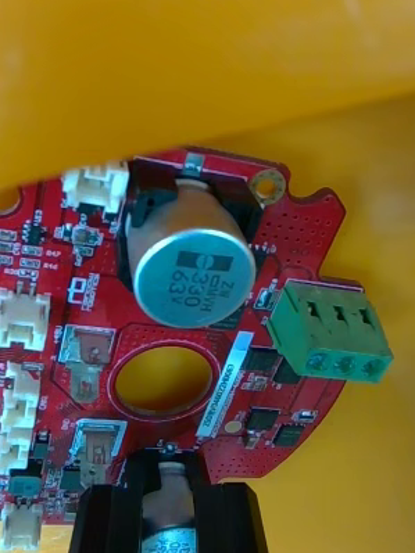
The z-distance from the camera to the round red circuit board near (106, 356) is 4 inches.
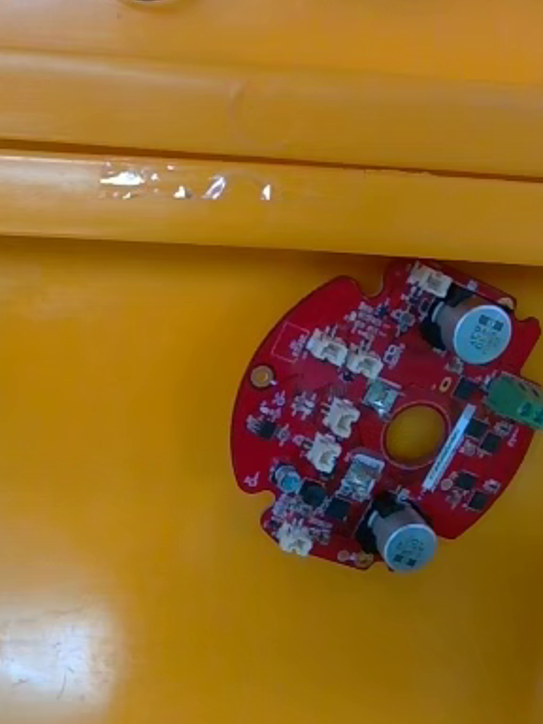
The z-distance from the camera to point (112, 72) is 5 inches.
